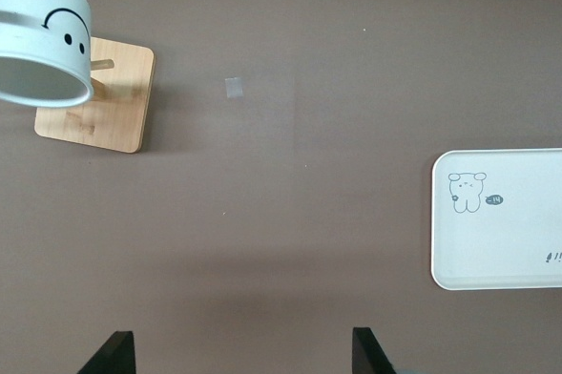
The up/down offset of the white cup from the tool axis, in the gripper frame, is 15.7 cm up.
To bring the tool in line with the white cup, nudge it left.
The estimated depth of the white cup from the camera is 27.4 cm.
